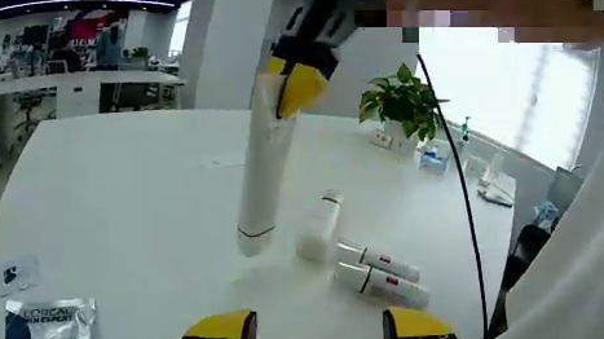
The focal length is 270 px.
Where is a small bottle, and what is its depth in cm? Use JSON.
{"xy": [367, 280], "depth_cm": 31.0}
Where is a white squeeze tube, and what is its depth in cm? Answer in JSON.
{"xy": [269, 136], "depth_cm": 21.9}
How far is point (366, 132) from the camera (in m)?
1.387
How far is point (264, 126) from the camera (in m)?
0.213
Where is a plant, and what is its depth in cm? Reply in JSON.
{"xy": [401, 98], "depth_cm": 104.5}
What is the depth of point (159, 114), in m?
0.860
